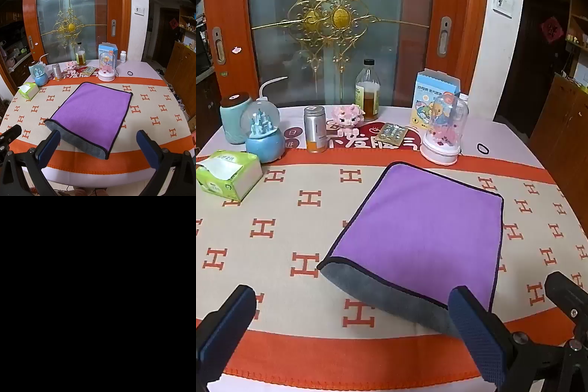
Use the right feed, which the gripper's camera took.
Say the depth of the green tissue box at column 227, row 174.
37.2 cm

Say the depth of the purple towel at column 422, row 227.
42.8 cm

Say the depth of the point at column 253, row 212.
39.4 cm

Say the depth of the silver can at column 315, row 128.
50.9 cm

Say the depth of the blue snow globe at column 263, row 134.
46.6 cm

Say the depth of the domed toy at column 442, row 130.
54.9 cm

